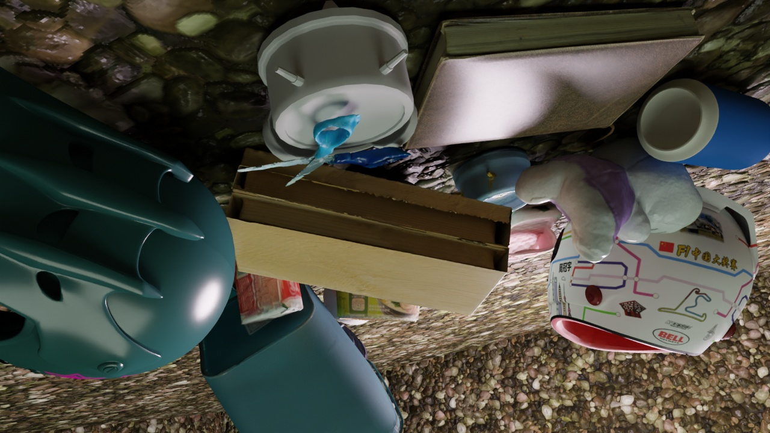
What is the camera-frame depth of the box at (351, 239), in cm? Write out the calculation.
Opposite edges: (228, 210), (507, 266)
Actual span across the view ≈ 27.5 cm
Apparent span = √((507 − 228)² + (266 − 210)²) = 285 px
Focal length ≈ 550 px
Distance from the camera = focal length × actual span ÷ apparent span = 550 × 27.5 ÷ 285 = 53.1 cm
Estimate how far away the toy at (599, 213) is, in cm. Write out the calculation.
Opposite edges: (515, 186), (701, 207)
Actual span across the view ≈ 19.8 cm
Apparent span = √((701 − 515)² + (207 − 186)²) = 187 px
Distance from the camera = focal length × actual span ÷ apparent span = 550 × 19.8 ÷ 187 = 58.2 cm
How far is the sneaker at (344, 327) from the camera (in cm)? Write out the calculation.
Opposite edges: (235, 286), (367, 357)
Actual span across the view ≈ 24.1 cm
Apparent span = √((367 − 235)² + (357 − 286)²) = 150 px
Distance from the camera = focal length × actual span ÷ apparent span = 550 × 24.1 ÷ 150 = 88.4 cm
